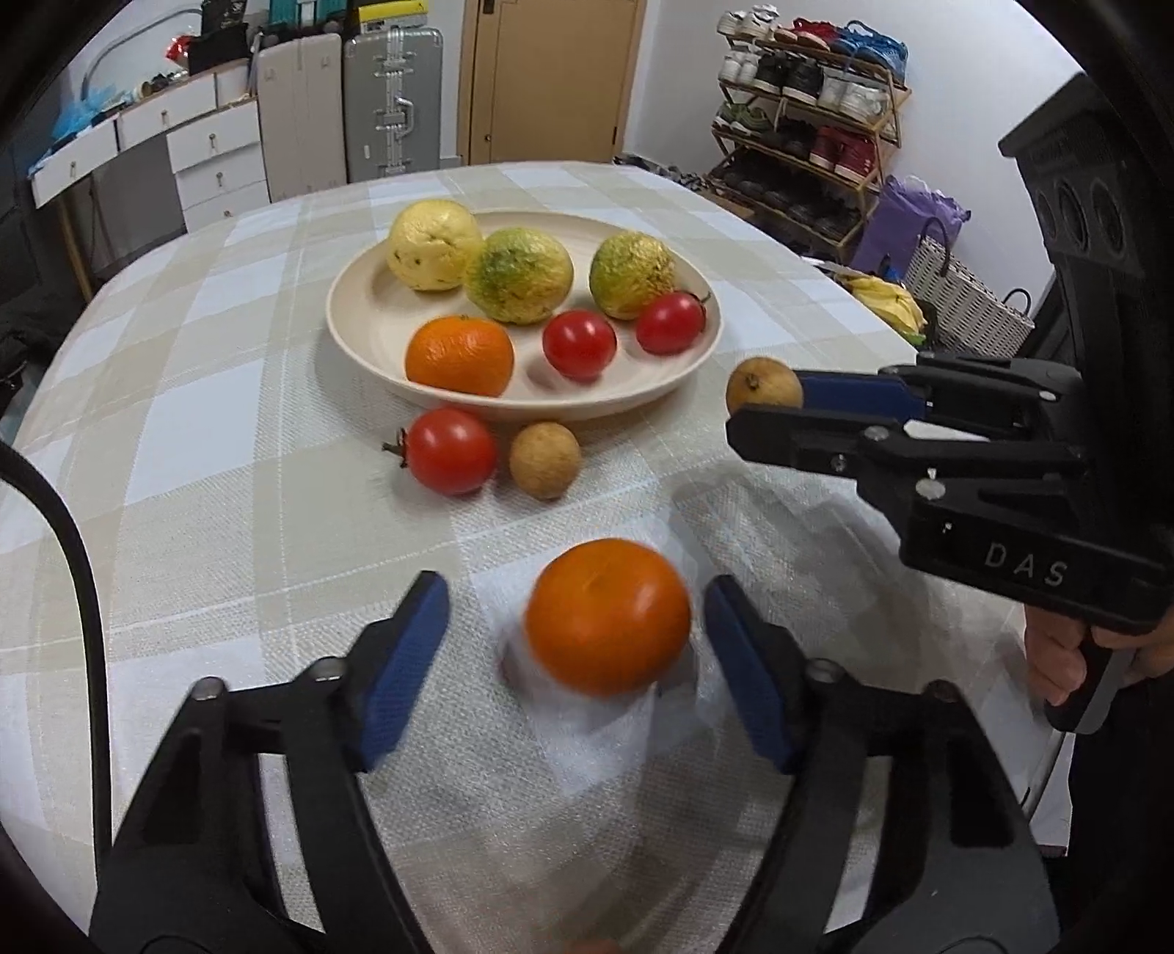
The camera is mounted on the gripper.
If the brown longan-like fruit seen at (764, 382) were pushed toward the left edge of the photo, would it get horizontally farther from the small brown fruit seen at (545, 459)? no
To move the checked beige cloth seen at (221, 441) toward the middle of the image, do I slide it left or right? right
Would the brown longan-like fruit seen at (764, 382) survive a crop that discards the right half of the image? no
